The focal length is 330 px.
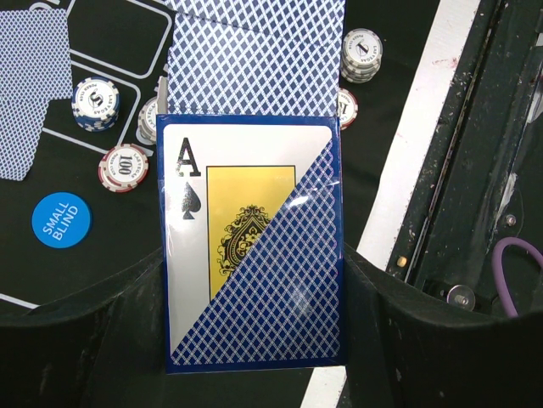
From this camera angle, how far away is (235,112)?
0.374 ft

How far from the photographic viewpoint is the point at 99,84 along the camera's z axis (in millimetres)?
292

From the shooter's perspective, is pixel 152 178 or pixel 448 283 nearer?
pixel 152 178

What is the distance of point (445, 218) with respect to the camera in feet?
1.112

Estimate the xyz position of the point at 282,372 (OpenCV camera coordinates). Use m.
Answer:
(0.009, 0.154, 0.310)

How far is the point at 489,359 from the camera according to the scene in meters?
0.043

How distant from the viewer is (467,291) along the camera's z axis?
1.061 ft

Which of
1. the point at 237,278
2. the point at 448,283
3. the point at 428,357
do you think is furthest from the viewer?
the point at 448,283

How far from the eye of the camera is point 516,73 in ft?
1.171

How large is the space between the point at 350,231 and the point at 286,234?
8.81 inches

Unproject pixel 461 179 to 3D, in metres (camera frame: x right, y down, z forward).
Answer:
(0.195, -0.029, 0.343)

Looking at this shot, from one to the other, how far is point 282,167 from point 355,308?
5.2 cm

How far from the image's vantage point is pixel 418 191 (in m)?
0.339

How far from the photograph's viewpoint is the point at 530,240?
1.121 ft

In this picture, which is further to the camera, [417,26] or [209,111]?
[417,26]

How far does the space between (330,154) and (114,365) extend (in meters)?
0.089

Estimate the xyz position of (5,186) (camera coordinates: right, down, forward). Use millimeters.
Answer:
(-242, -19, 296)

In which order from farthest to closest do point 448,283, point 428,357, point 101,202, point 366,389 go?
point 448,283 → point 101,202 → point 366,389 → point 428,357

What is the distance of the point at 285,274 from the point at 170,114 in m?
0.066

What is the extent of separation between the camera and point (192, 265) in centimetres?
11.1

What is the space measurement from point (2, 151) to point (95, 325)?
320mm

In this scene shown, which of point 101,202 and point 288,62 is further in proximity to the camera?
point 101,202

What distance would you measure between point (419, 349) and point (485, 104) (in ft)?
1.244
